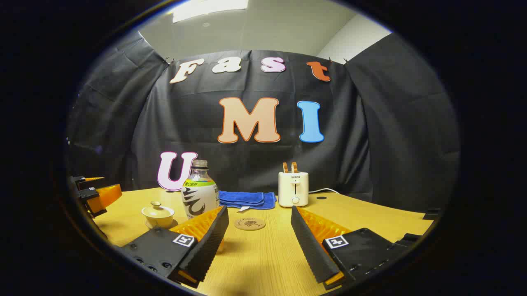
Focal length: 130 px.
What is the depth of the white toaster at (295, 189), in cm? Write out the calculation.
Physical size ~ 12.3 cm
Endpoints: (278, 189), (308, 189)
Size in pixels = 308 - 278 = 30 px
Depth = focal length * physical size / size in pixels = 130 * 12.3 / 30 = 53.3 cm
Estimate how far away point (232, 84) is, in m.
0.808
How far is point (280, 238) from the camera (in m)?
0.253
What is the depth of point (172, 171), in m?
0.708
